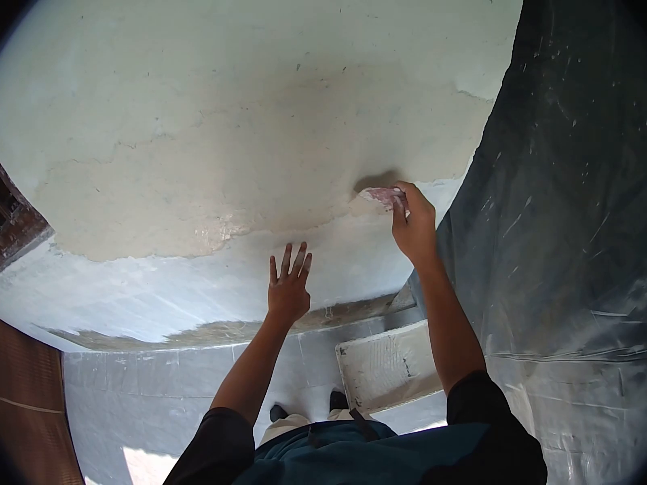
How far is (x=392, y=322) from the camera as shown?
1359 millimetres

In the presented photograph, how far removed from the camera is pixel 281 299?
0.476 metres

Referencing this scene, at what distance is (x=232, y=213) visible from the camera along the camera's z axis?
419 mm

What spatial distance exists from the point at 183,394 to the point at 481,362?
1591 mm

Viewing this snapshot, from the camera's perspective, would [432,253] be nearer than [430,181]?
Yes

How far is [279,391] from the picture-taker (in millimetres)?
1157

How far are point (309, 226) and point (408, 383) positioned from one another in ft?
2.239

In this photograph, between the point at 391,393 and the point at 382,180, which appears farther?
the point at 391,393

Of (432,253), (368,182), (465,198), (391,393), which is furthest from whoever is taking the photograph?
(391,393)

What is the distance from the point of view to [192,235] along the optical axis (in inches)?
17.23

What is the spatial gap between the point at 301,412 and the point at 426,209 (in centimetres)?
121.5

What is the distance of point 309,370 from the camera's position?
1230 mm

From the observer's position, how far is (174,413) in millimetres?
1038

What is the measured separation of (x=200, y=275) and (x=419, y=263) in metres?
0.506

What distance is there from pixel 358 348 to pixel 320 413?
574 millimetres

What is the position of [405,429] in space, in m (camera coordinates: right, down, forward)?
(0.449, 1.035, 1.029)

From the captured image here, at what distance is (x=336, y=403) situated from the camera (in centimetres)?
109.6

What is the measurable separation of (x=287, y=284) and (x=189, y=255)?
0.231 m

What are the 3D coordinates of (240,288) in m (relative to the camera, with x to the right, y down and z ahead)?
(-0.237, 0.128, 0.670)

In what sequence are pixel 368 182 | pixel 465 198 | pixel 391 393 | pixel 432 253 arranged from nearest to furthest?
pixel 432 253 < pixel 368 182 < pixel 465 198 < pixel 391 393

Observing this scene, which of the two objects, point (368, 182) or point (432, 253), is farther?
point (368, 182)

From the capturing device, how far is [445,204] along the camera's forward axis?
1.723ft

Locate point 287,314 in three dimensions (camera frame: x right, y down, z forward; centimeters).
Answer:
(-7.0, 13.8, 46.0)
